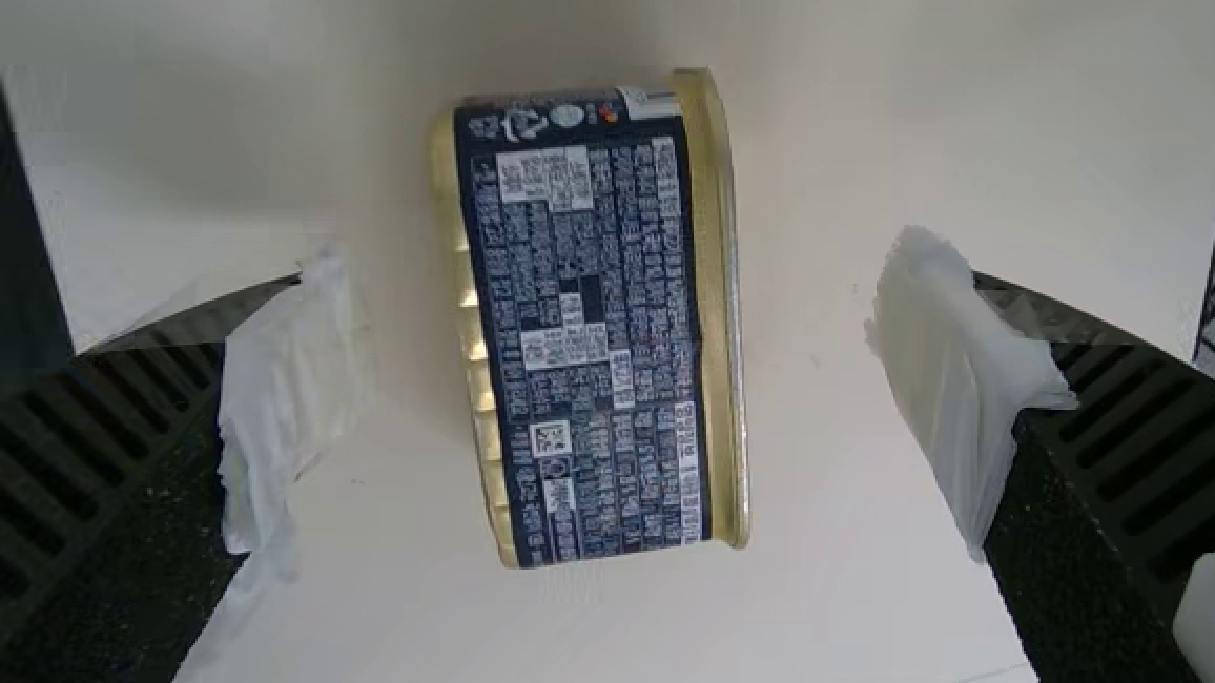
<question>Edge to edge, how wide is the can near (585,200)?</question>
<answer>Best guess: 4.7 cm.</answer>
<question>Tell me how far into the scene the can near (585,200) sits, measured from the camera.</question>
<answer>Around 13.1 cm.</answer>
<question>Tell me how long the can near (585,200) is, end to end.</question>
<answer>8.2 cm.</answer>
